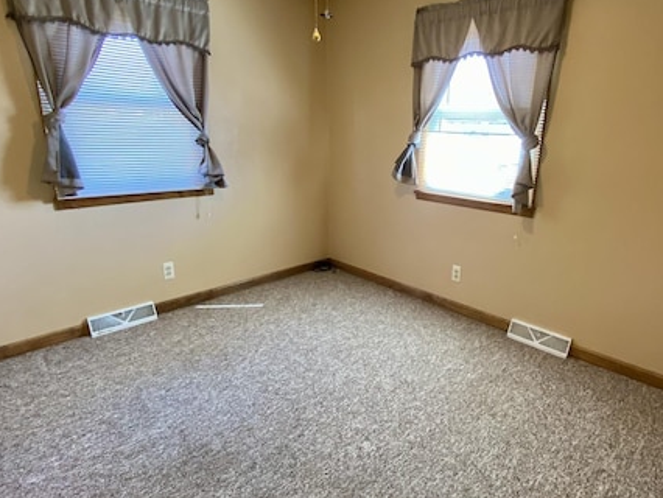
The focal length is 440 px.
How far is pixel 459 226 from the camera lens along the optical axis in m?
3.07

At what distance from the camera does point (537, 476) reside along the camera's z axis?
1.70 m

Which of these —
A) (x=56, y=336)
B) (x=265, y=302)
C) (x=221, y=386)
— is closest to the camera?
(x=221, y=386)

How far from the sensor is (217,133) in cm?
334

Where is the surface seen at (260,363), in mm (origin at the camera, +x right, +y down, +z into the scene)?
(-392, 668, 2652)

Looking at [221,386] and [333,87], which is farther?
[333,87]

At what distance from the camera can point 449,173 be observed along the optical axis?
3110 mm

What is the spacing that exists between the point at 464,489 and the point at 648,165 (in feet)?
5.94

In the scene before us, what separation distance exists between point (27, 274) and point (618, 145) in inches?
135

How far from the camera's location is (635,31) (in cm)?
198

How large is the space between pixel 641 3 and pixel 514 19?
0.67 m

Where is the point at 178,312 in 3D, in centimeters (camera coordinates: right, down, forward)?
(-109, 46, 338)

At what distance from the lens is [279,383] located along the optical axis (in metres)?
2.44

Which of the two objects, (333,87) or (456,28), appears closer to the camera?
(456,28)

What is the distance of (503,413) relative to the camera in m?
2.09

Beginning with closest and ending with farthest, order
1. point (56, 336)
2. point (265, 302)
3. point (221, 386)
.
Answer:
point (221, 386)
point (56, 336)
point (265, 302)

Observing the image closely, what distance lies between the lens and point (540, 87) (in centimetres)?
236

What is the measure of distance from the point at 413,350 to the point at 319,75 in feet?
8.20

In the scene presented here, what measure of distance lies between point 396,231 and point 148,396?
2079 millimetres

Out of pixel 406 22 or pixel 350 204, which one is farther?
pixel 350 204

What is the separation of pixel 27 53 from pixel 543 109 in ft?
9.47

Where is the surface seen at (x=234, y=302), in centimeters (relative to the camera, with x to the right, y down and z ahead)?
(-72, 41, 353)

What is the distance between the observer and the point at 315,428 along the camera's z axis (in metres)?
2.07
